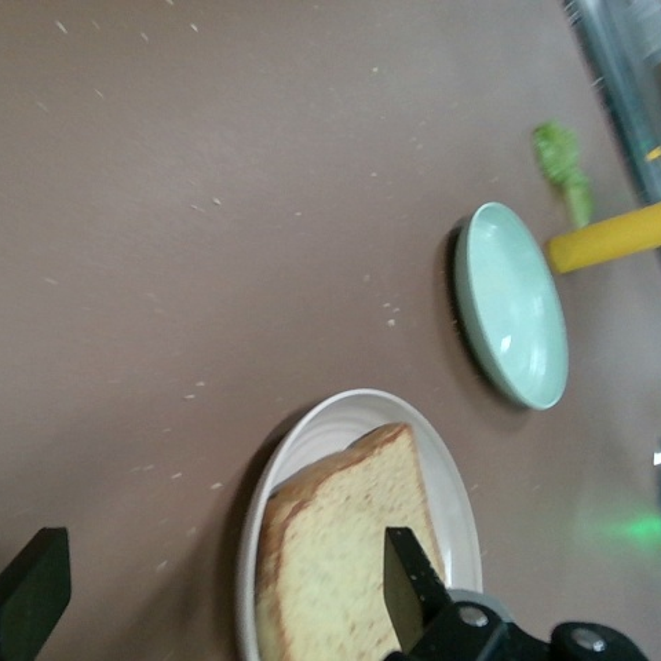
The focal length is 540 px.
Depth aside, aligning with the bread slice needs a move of 3.9 cm right and 8.1 cm down.
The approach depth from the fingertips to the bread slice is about 9.1 cm.
